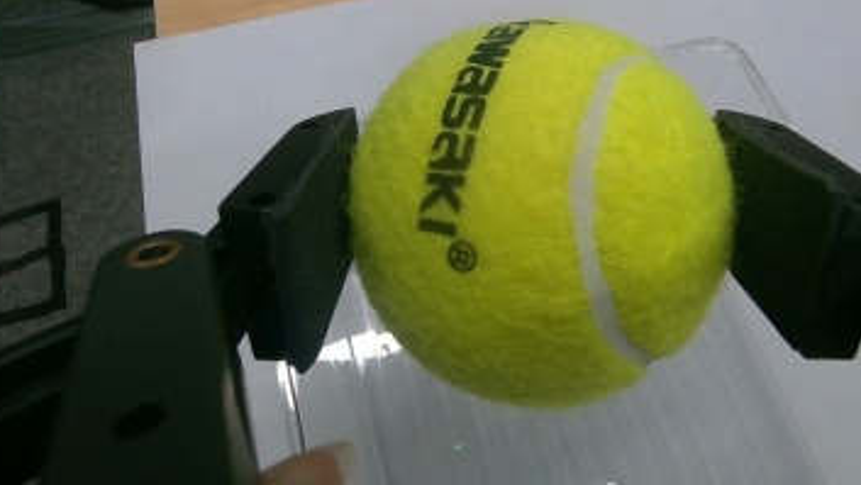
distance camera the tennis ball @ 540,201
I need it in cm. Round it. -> About 8cm.
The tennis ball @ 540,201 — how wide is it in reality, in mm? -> It measures about 65mm.
